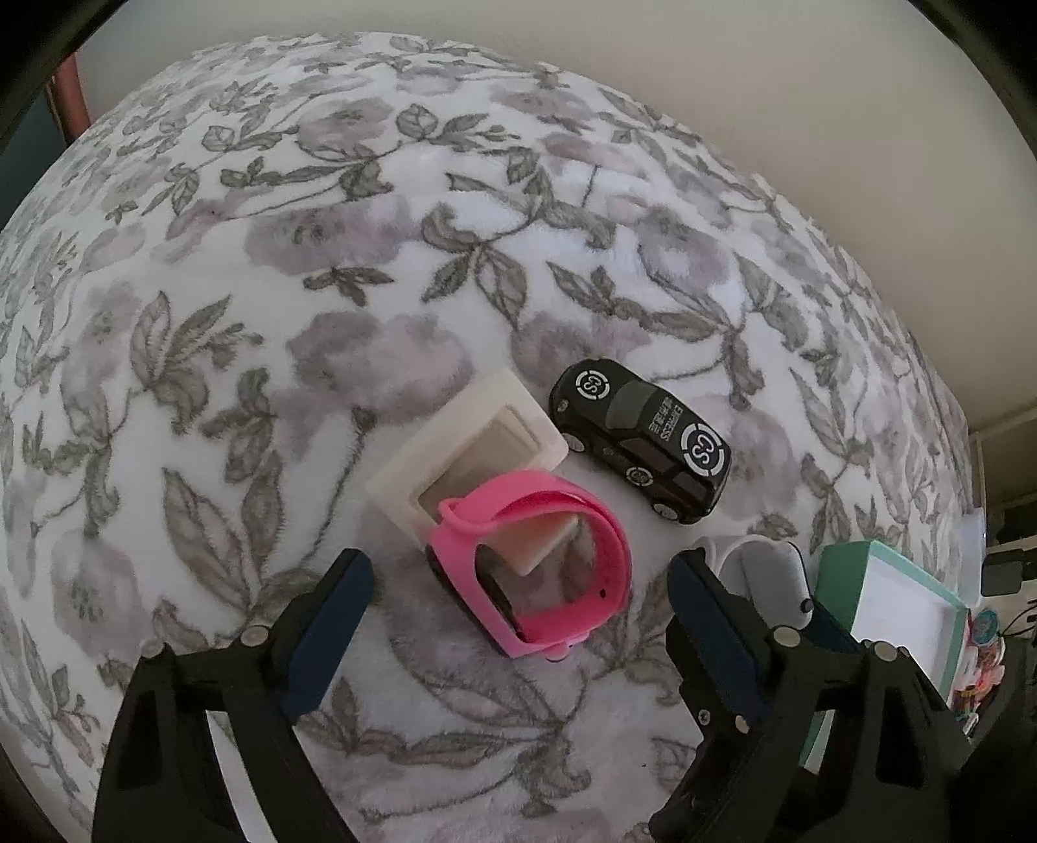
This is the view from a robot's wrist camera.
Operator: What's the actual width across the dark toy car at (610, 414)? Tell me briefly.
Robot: About 0.032 m across.
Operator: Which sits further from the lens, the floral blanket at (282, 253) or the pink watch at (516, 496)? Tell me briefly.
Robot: Looks like the floral blanket.
